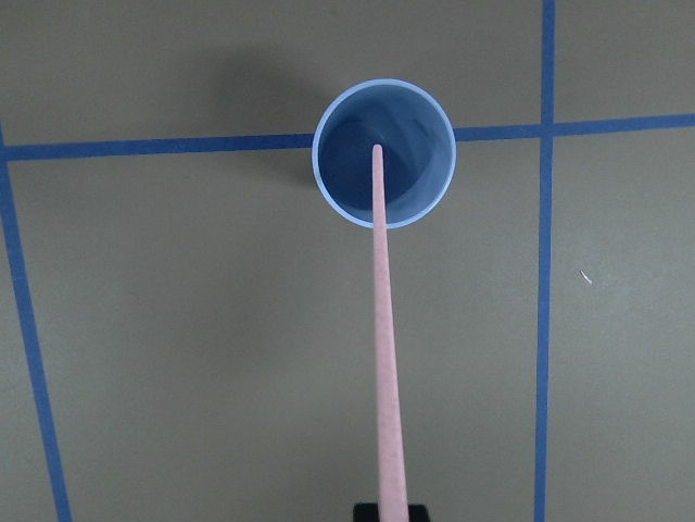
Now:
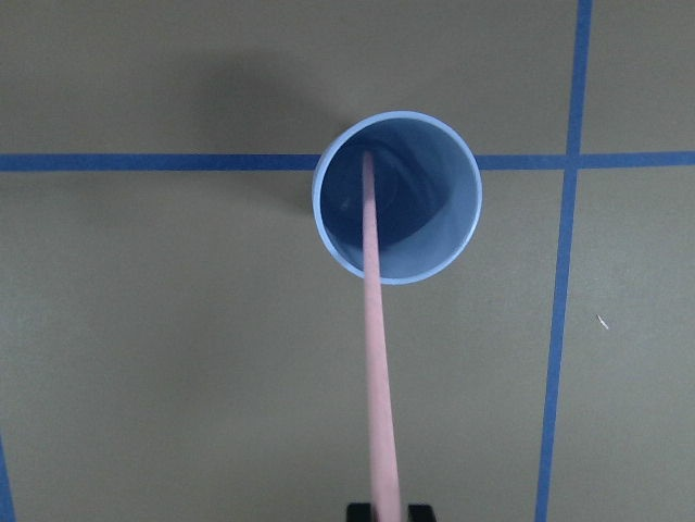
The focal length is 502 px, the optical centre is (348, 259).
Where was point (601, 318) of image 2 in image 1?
[584, 273]
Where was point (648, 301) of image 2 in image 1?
[627, 257]
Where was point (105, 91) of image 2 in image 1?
[129, 85]
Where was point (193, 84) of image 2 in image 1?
[205, 75]
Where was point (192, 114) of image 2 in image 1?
[205, 102]
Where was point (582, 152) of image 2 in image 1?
[556, 121]
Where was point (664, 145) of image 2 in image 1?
[630, 111]
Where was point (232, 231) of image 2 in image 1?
[244, 204]
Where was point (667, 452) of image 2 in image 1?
[656, 400]
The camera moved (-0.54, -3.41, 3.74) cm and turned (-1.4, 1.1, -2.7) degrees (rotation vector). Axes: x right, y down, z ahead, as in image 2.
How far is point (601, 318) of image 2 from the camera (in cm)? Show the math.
In image 1: (584, 273)
Lens distortion: small
Corrected for the turn = (584, 273) rotated by (1.4, -1.1, 2.7) degrees = (572, 271)
Shift in y = 271 − 318 = -47 px
Pixels from centre = 271 − 259 = 12 px
Depth = (focal length × move down − pixels from centre × move ahead) ÷ shift = (502 × (-3.41) − 12 × 3.74) ÷ (-47) = (-1711.82 − 44.88) ÷ (-47) = -1756.7 ÷ (-47) = 37.4 cm
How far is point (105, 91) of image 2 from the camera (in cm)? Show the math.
In image 1: (129, 85)
Lens distortion: small
Corrected for the turn = (129, 85) rotated by (1.4, -1.1, 2.7) degrees = (124, 59)
Shift in y = 59 − 91 = -32 px
Pixels from centre = 59 − 259 = -200 px
Depth = (focal length × move down − pixels from centre × move ahead) ÷ shift = (502 × (-3.41) − (-200) × 3.74) ÷ (-32) = (-1711.82 − (-748)) ÷ (-32) = -963.82 ÷ (-32) = 30.1 cm
